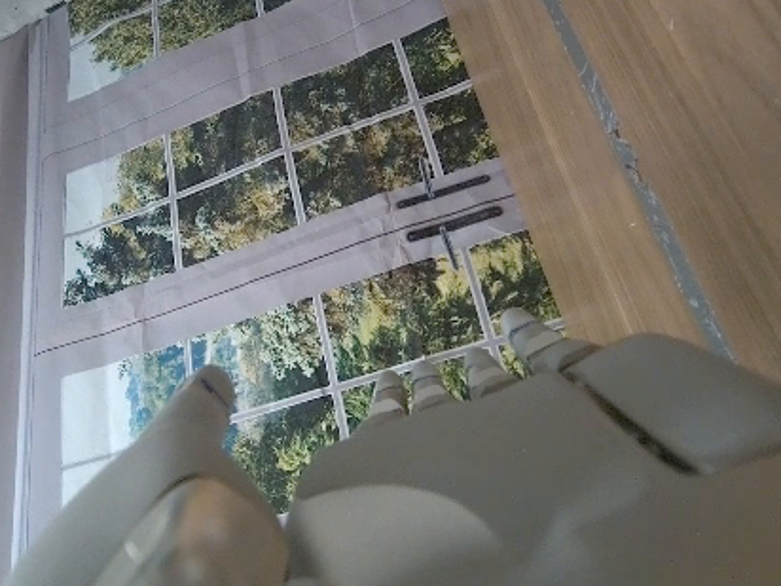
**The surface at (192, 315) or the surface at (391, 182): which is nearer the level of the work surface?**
surface at (391, 182)

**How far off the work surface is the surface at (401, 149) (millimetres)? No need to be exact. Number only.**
121

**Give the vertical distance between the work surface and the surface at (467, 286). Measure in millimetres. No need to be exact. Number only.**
92

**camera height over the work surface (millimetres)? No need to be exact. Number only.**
141

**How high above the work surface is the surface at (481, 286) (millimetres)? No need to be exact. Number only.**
76

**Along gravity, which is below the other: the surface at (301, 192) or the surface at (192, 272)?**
surface at (301, 192)

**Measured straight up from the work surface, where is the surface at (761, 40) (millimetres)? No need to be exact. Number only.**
0

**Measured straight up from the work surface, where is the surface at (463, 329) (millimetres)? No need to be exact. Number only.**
113

